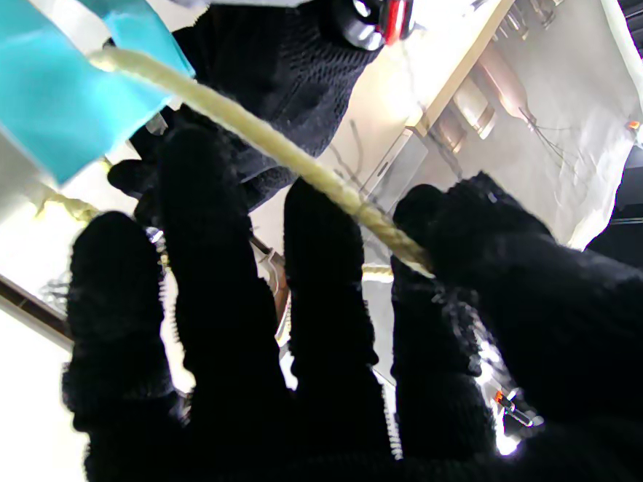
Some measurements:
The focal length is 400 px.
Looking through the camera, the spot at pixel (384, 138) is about 637 mm away.
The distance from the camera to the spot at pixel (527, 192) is 811 mm.
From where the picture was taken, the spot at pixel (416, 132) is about 669 mm away.
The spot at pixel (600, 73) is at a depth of 955 mm.
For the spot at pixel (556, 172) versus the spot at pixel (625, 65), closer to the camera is the spot at pixel (556, 172).
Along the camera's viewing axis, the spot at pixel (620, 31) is 960 mm out.
